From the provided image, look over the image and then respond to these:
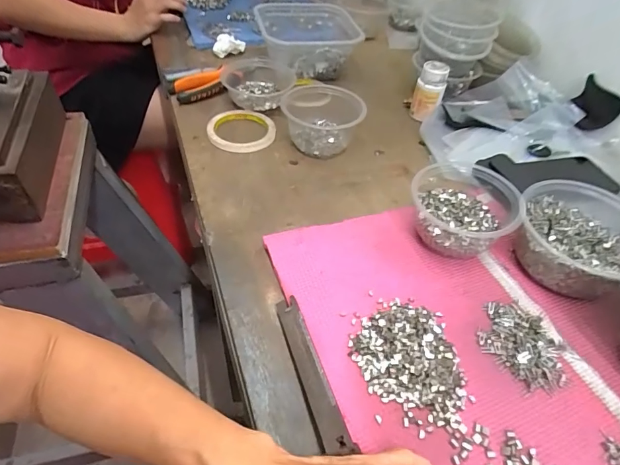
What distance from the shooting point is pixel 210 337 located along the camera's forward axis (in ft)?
3.73

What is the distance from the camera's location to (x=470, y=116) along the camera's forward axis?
635mm

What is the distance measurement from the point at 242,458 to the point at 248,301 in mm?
164

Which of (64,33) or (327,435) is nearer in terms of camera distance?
(327,435)

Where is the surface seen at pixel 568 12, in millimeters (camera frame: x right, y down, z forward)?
(397, -337, 630)

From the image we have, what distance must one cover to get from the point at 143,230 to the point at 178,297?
26.5cm

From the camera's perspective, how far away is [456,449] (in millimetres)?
318

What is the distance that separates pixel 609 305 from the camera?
0.41m

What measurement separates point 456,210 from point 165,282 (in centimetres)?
78.7

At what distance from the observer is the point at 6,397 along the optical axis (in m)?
0.28

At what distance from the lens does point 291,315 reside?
0.39 m

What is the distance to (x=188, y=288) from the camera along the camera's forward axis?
3.459 ft

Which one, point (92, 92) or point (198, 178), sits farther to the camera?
point (92, 92)

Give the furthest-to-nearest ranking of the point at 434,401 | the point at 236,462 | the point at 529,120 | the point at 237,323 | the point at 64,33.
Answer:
the point at 64,33
the point at 529,120
the point at 237,323
the point at 434,401
the point at 236,462

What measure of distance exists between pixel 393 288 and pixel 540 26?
0.54 m

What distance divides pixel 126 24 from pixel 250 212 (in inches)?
20.88

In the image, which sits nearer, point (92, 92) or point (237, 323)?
point (237, 323)

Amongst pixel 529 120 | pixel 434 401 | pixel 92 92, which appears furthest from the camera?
pixel 92 92

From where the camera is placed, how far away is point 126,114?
0.91m

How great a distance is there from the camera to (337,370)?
35.7 centimetres

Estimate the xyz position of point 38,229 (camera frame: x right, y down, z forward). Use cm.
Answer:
(-32.9, -0.4, 50.1)

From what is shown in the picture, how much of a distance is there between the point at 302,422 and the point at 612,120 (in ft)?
2.09

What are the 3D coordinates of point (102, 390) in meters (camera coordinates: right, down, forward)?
(-0.149, 0.114, 0.295)
